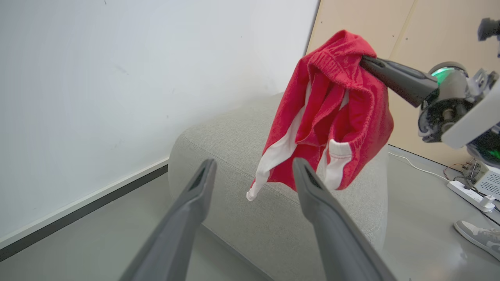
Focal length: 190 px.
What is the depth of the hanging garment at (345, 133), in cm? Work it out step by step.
Actual size ≈ 12.6 cm
Opposite edges: (278, 108), (383, 147)
Size in the image = √((383 - 278)² + (147 - 108)²) = 112 px
Distance from the camera = focal length × actual size / size in the image = 190 × 12.6 / 112 = 21.4 cm
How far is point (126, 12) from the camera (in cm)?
48.3
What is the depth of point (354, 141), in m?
0.18
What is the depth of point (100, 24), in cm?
44.9
